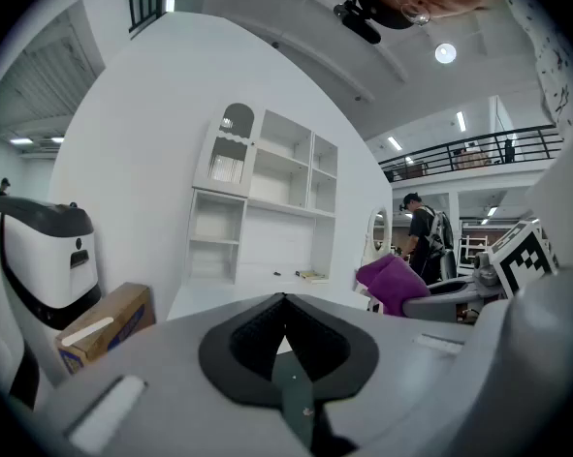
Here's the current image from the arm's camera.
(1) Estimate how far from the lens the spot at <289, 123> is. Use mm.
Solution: 909 millimeters
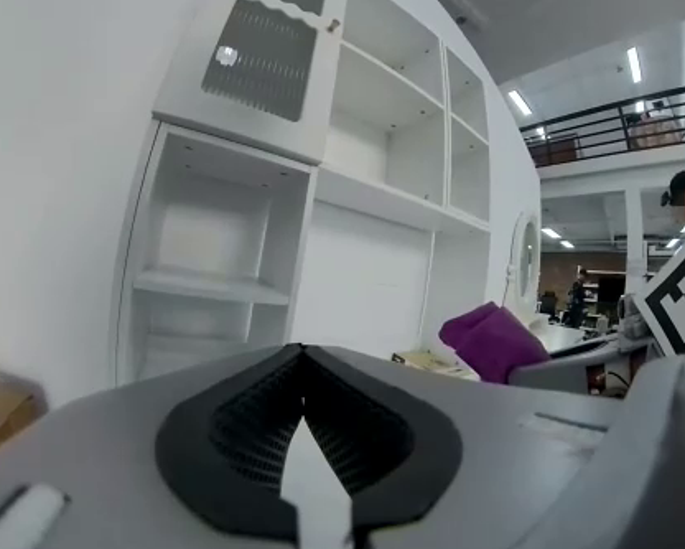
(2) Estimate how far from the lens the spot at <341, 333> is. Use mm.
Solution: 814 millimeters
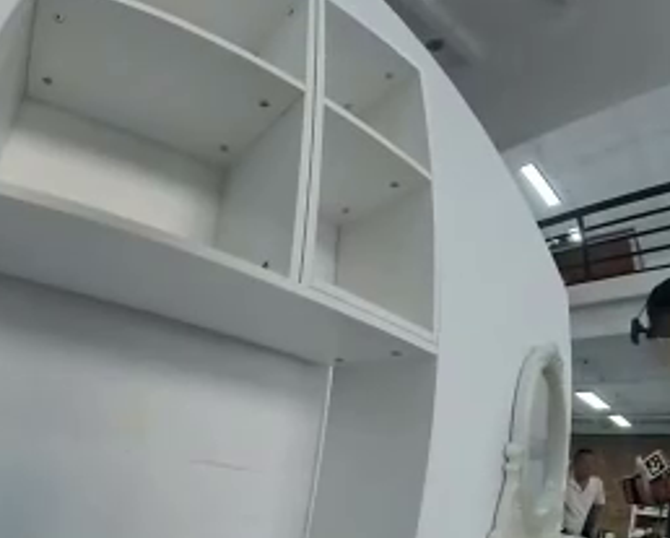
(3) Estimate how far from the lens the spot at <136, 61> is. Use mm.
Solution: 520 millimeters
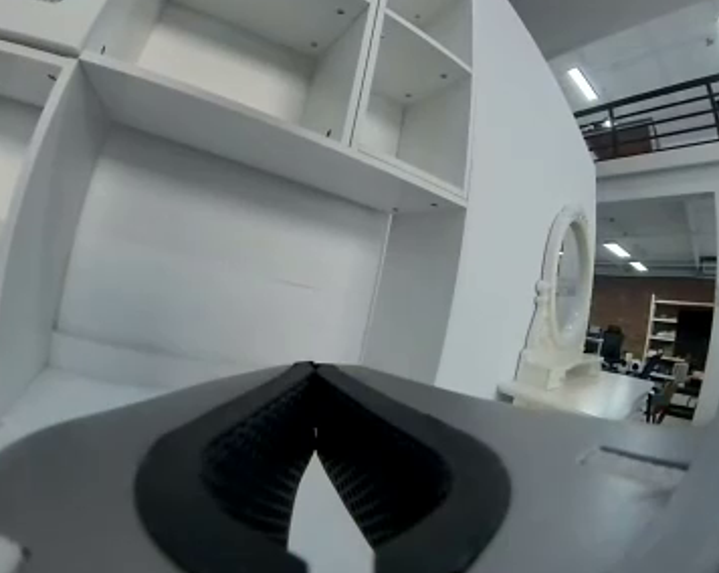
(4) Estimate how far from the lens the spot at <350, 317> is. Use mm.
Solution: 772 millimeters
